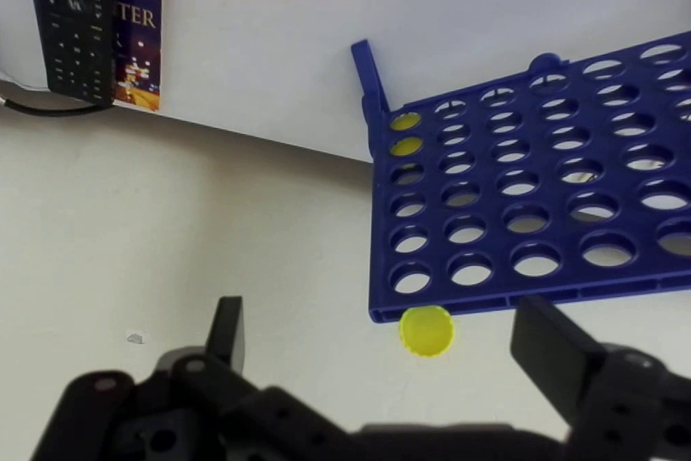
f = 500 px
Input: Give an estimate of the distance between the yellow disc at (427, 333) and the blue game board at (548, 180). I need it in cm. Number only.
Output: 12.0
Input: The yellow disc at (427, 333) is how far from the camera? I need it in cm. Number only.
Output: 29.0
Input: What is the depth value of the blue game board at (548, 180)? I need it in cm. Number only.
Output: 30.7
Input: Judging by the image, how wide do you think the yellow disc at (427, 333) is? I need it in cm. Number only.
Output: 3.1
